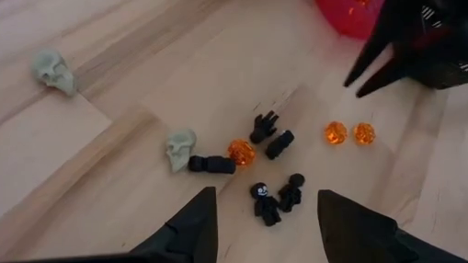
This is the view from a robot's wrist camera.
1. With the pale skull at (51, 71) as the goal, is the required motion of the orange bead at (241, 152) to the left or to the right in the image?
left
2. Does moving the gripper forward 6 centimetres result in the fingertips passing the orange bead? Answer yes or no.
no
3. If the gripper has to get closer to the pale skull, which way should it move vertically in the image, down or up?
up
